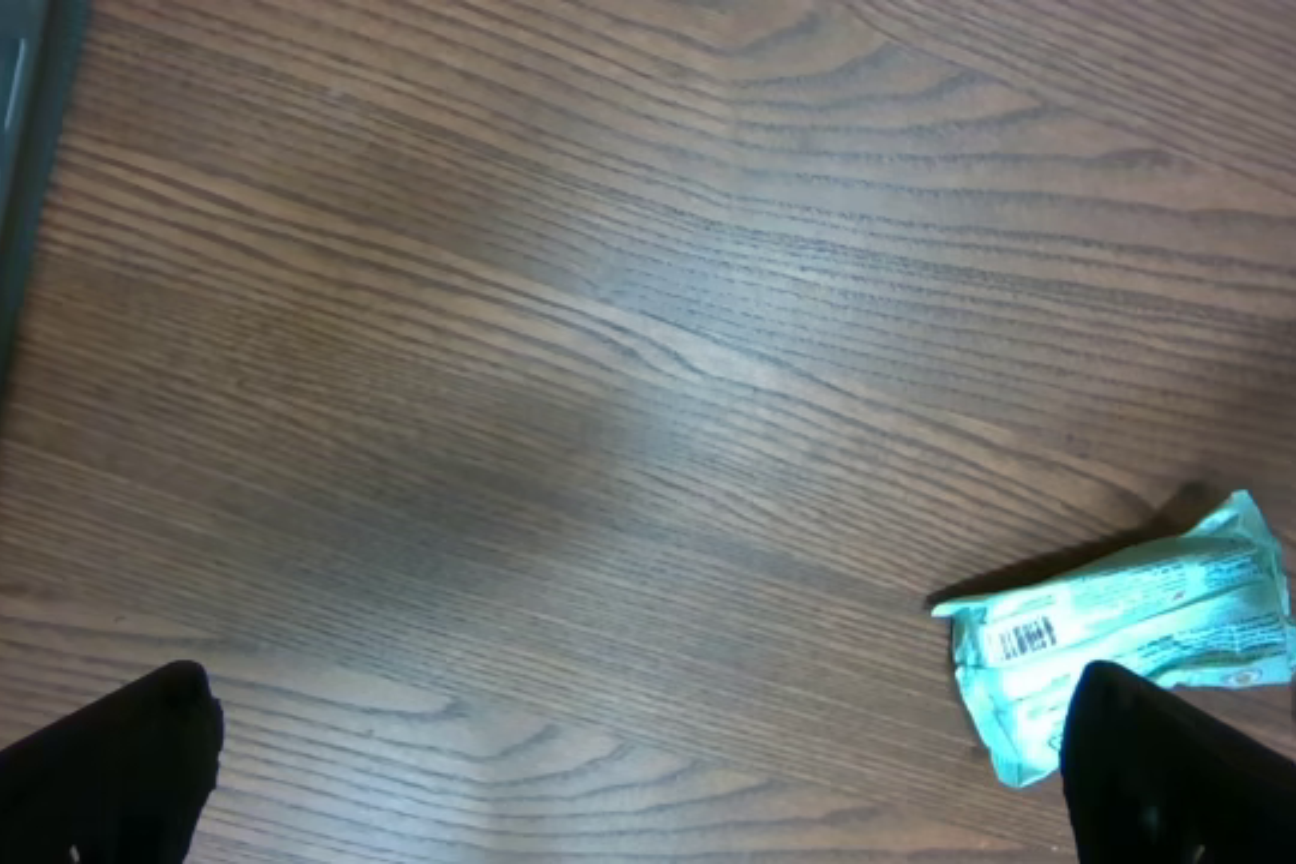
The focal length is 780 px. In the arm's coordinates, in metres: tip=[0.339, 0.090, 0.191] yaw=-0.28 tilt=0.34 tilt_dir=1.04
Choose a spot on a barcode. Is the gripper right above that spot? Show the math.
Barcode: at (1028, 637)
Where the gripper would land: (554, 459)
Offset right in the image ≈ 0.182 m
Offset up in the image ≈ -0.067 m
Image right, in the arm's axes = (cos(yaw), sin(yaw)) = (cos(-0.28), sin(-0.28)) = (0.961, -0.276)
Image up, in the arm's axes = (-sin(yaw), cos(yaw)) = (0.276, 0.961)
Move = offset right × image right + offset up × image up = 0.182 × (0.961, -0.276) + (-0.067) × (0.276, 0.961) = (0.156, -0.115) m
Target = tip + move = (0.339, 0.090) + (0.156, -0.115) = (0.495, -0.025) m
Length of the move = √(0.156² + (-0.115)²) = 0.194 m
Lined up (within 0.02 m)? 0.194 ≥ 0.02, so no
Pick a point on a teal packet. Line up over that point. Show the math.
Teal packet: at (1172, 610)
Where the gripper would land: (554, 459)
Offset right in the image ≈ 0.232 m
Offset up in the image ≈ -0.055 m
Image right, in the arm's axes = (cos(yaw), sin(yaw)) = (cos(-0.28), sin(-0.28)) = (0.961, -0.276)
Image up, in the arm's axes = (-sin(yaw), cos(yaw)) = (0.276, 0.961)
Move = offset right × image right + offset up × image up = 0.232 × (0.961, -0.276) + (-0.055) × (0.276, 0.961) = (0.208, -0.117) m
Target = tip + move = (0.339, 0.090) + (0.208, -0.117) = (0.547, -0.027) m
Length of the move = √(0.208² + (-0.117)²) = 0.239 m
Lined up to begin with (within 0.02 m)? 0.239 ≥ 0.02, so no
